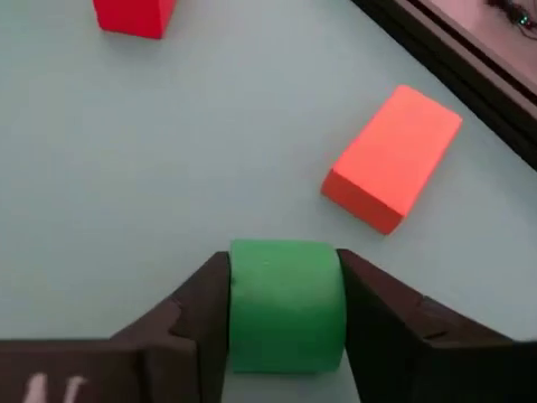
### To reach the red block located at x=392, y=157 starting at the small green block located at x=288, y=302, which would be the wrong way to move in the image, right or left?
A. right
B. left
B.

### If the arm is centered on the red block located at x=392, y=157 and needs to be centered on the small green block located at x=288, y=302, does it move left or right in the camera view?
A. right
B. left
B.

